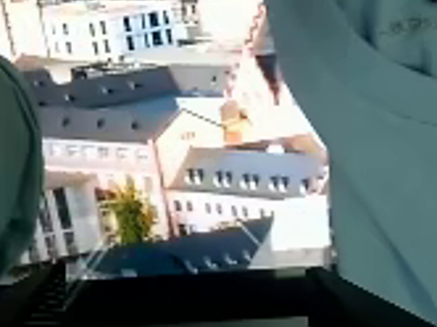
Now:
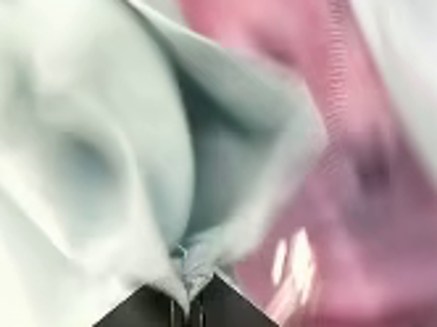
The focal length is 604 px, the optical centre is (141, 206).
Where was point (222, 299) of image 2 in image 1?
on the gripper
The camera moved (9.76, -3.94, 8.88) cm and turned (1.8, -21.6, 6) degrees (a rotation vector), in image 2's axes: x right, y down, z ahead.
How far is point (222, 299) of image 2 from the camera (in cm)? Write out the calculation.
Same point in image 1: it moves with the camera, so can't triangulate
Depth ≈ 13.7 cm
